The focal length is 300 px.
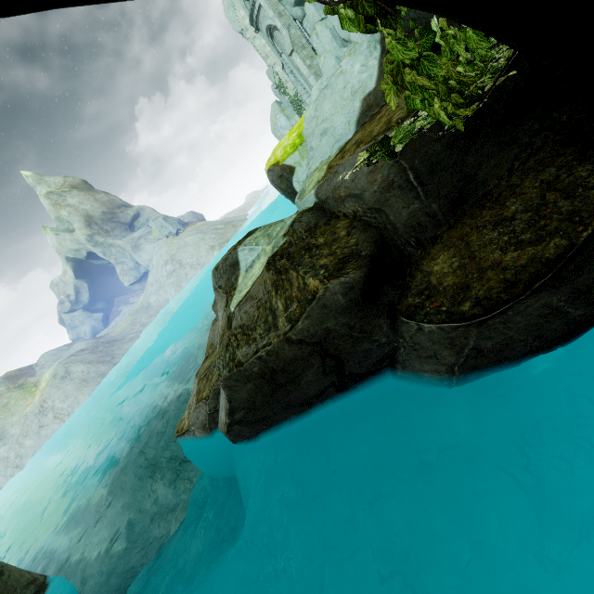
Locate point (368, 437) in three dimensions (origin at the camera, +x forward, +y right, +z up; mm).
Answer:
(3721, 889, -1762)

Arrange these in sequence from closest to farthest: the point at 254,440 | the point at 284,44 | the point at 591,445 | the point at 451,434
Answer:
the point at 591,445 < the point at 451,434 < the point at 254,440 < the point at 284,44

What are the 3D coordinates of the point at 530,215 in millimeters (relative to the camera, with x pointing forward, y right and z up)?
(2525, 1985, 691)

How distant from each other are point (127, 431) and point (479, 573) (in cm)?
2784

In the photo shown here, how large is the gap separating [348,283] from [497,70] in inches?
79.2

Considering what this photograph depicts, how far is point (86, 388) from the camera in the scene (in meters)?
30.1

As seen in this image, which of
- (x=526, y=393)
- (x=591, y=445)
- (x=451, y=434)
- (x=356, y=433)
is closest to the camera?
(x=591, y=445)

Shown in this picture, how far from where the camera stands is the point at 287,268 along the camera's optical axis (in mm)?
3916

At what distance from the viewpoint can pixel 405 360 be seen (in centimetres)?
327

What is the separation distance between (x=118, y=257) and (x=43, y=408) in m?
34.4

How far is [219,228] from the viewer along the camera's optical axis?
164ft

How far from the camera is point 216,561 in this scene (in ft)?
17.5

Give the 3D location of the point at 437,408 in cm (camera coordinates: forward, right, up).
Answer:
(334, 158, -126)

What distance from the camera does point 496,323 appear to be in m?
2.41

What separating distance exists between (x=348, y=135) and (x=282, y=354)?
11.9ft

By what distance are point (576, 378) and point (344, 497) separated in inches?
102

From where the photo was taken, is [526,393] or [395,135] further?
[526,393]

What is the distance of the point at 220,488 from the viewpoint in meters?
7.60

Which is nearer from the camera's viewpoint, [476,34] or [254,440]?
[476,34]

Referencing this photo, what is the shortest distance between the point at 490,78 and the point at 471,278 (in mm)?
1526

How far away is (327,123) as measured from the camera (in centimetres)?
495

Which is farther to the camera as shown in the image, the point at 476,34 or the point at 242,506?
the point at 242,506

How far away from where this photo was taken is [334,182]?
4.20 metres
